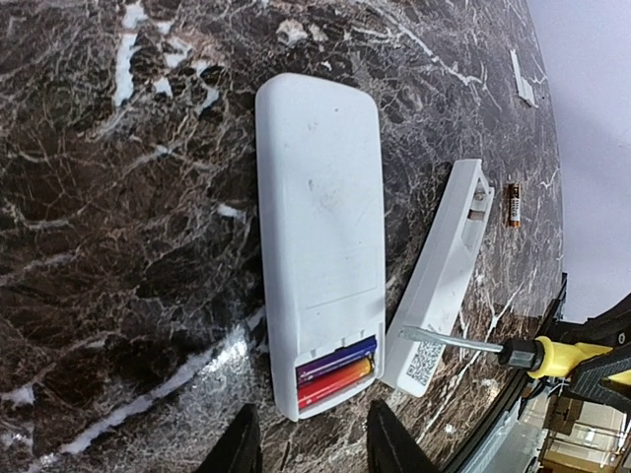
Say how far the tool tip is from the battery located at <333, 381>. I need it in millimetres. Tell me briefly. 37 millimetres in a straight line.
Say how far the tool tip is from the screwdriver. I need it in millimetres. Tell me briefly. 102 millimetres in a straight line.
